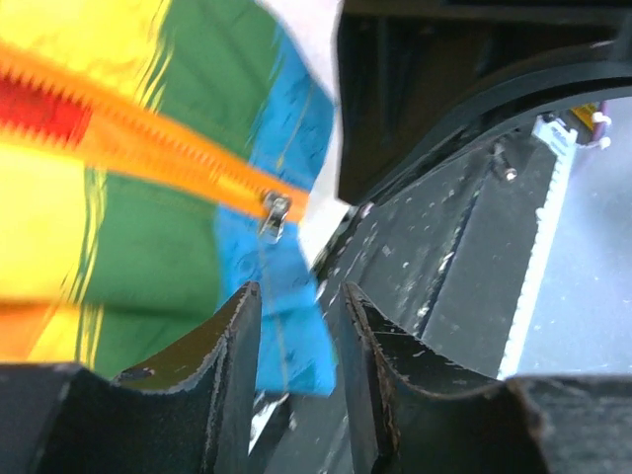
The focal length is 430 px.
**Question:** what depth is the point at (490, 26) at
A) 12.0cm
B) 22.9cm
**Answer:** A

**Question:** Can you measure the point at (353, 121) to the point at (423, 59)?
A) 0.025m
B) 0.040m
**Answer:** B

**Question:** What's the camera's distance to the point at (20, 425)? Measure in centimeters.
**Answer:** 2.9cm.

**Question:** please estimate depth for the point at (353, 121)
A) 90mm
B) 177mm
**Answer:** B

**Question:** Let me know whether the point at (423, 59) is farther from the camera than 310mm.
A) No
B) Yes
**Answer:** A

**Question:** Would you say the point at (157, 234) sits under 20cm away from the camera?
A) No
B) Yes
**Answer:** B

